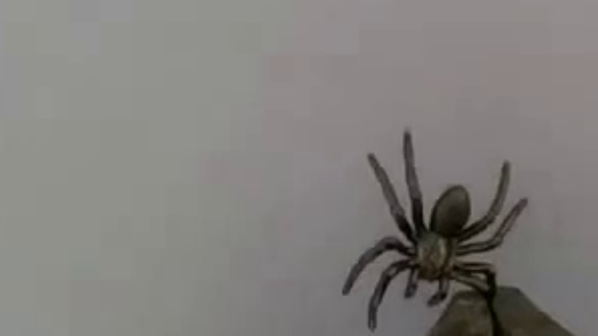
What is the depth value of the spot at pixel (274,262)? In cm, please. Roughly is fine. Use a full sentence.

The spot at pixel (274,262) is at a depth of 12 centimeters.

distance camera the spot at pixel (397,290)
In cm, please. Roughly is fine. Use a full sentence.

Seen from the camera, the spot at pixel (397,290) lies at a depth of 12 centimeters.

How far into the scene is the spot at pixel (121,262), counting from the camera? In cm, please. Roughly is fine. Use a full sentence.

The distance between the lens and the spot at pixel (121,262) is 13 centimeters.

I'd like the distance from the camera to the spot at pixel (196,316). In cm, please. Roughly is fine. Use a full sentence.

Looking through the camera, the spot at pixel (196,316) is about 13 centimeters away.

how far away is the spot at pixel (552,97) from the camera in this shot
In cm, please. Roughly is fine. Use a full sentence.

The camera is separated from the spot at pixel (552,97) by 12 centimeters.

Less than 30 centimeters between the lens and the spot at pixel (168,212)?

yep

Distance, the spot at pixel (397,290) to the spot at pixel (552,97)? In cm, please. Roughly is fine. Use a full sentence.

The real-world distance between the spot at pixel (397,290) and the spot at pixel (552,97) is approximately 5 centimeters.

